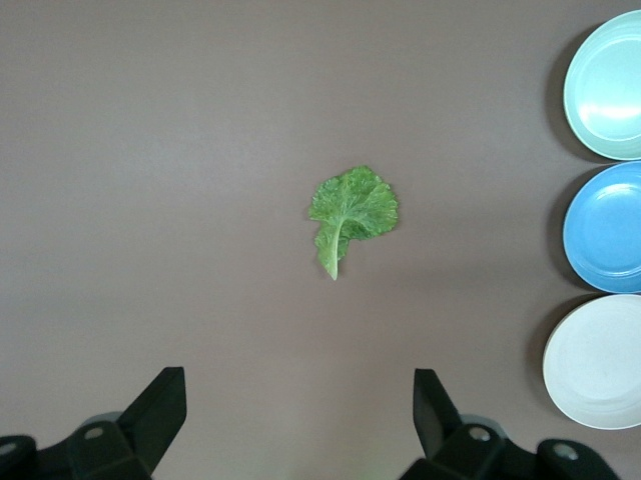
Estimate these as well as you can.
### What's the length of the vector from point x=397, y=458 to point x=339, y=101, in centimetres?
59.5 cm

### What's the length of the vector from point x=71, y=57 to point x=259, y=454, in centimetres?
70.2 cm

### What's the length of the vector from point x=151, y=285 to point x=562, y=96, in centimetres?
69.1 cm

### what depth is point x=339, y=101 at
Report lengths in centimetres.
57.2 cm

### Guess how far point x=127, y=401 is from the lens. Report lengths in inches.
25.9 in

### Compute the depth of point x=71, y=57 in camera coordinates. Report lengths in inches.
22.5 in

